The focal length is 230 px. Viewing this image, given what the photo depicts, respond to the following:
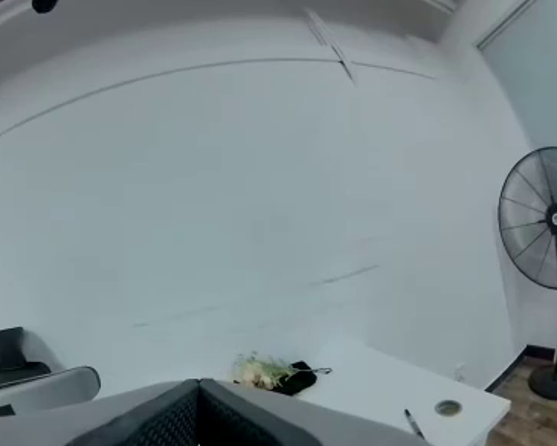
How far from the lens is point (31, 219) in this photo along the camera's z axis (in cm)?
61.9

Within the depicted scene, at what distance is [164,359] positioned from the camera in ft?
2.180

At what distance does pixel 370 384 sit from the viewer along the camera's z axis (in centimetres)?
64.4

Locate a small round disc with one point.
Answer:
[446, 410]

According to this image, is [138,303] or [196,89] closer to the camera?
[138,303]

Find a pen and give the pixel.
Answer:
(411, 422)

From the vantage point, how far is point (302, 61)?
126.2 centimetres

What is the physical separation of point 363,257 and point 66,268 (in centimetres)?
124.4

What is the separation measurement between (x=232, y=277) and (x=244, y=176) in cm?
41.2

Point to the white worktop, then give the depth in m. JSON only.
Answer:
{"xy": [380, 384], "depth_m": 0.630}

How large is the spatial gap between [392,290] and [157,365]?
1043mm

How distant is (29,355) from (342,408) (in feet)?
3.910

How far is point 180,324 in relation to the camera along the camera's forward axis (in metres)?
0.720

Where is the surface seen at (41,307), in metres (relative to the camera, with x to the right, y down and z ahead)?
(-0.912, 0.310, 0.545)

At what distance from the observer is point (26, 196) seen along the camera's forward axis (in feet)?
2.079

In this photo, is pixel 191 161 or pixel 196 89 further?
pixel 196 89

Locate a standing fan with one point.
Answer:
(554, 243)

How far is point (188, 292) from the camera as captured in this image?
760 mm

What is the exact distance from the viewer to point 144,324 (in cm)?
67.6

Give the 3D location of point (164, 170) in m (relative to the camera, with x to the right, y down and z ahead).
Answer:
(-0.446, -0.230, 0.857)

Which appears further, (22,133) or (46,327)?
(22,133)

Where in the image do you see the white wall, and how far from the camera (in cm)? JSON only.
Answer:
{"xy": [167, 184], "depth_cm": 84.5}
